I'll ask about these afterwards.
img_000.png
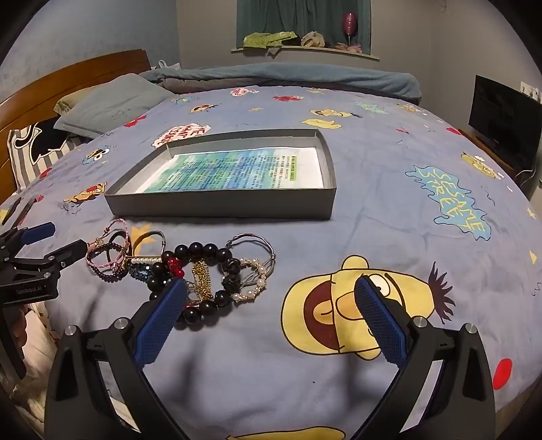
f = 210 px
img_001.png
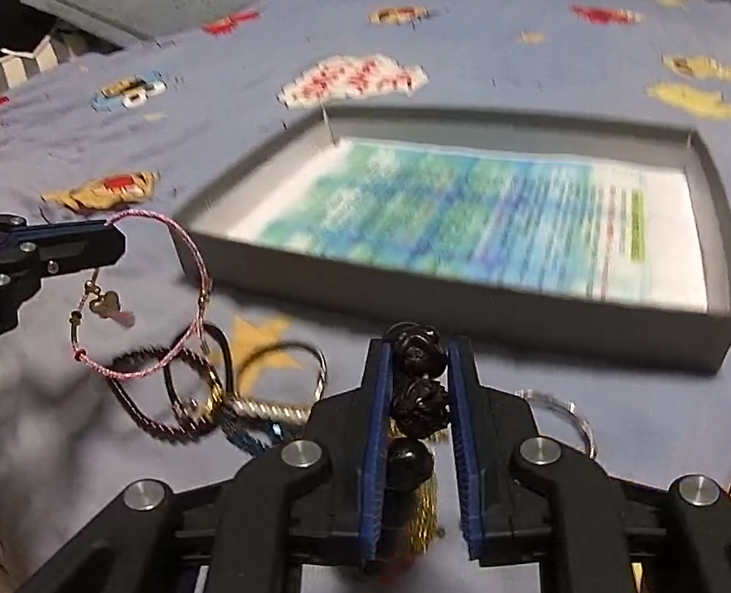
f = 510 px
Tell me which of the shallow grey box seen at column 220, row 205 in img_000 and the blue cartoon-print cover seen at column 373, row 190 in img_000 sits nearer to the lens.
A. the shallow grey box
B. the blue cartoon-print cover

A. the shallow grey box

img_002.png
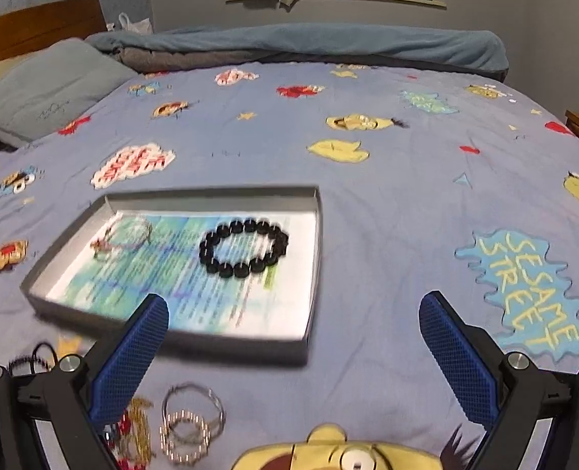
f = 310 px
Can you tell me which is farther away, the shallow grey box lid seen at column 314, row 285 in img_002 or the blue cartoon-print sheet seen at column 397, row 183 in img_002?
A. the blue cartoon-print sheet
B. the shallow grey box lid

A. the blue cartoon-print sheet

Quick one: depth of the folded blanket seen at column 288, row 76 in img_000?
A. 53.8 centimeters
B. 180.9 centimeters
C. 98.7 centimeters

C. 98.7 centimeters

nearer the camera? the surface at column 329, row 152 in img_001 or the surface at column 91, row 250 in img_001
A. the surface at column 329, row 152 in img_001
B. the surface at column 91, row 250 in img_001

B. the surface at column 91, row 250 in img_001

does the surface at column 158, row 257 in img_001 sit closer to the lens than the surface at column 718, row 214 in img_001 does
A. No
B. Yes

A. No

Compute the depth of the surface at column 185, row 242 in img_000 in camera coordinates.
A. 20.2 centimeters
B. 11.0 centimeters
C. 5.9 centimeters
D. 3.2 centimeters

A. 20.2 centimeters

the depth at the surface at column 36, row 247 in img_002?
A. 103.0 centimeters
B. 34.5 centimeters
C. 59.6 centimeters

B. 34.5 centimeters

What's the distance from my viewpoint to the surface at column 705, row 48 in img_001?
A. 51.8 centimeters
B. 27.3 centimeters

A. 51.8 centimeters

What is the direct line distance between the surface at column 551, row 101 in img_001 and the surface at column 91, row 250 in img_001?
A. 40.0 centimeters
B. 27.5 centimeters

A. 40.0 centimeters

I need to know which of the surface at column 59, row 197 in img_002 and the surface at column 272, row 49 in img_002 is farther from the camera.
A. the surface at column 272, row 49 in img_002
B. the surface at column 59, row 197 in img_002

A. the surface at column 272, row 49 in img_002

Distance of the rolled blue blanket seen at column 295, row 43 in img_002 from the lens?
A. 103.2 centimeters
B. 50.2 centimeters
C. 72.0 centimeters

A. 103.2 centimeters

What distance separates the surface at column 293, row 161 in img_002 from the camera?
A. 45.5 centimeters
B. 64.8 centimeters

A. 45.5 centimeters

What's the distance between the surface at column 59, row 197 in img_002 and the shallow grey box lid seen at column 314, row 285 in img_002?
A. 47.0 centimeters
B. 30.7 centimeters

A. 47.0 centimeters

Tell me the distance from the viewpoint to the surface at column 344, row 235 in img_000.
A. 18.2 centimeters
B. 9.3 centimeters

A. 18.2 centimeters

